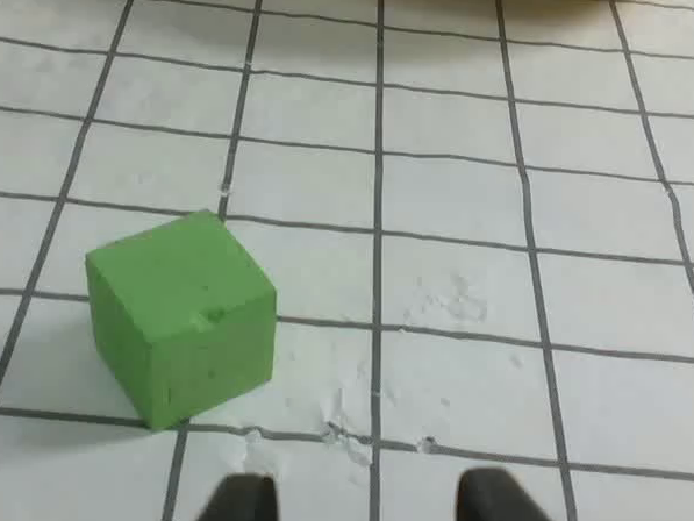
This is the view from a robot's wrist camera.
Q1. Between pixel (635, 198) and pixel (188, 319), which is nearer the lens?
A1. It looks like pixel (188, 319) is nearer.

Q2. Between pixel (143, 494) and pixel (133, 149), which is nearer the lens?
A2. It looks like pixel (143, 494) is nearer.

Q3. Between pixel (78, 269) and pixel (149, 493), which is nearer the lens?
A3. It looks like pixel (149, 493) is nearer.

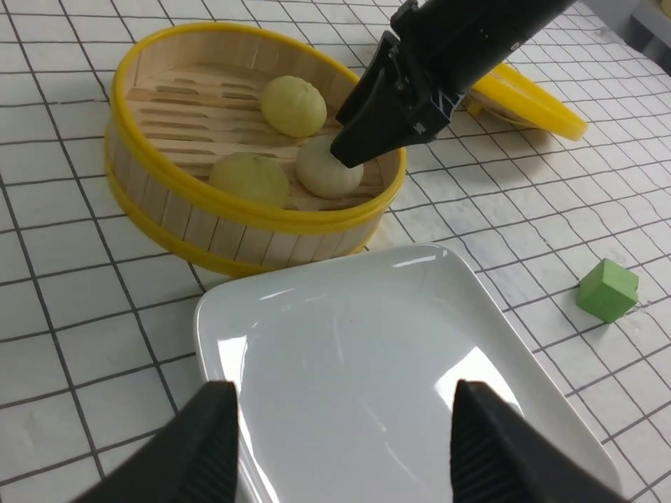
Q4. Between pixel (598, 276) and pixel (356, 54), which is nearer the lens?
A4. It looks like pixel (598, 276) is nearer.

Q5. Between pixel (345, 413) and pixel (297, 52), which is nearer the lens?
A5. It looks like pixel (345, 413) is nearer.

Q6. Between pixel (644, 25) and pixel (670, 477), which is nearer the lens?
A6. It looks like pixel (670, 477) is nearer.

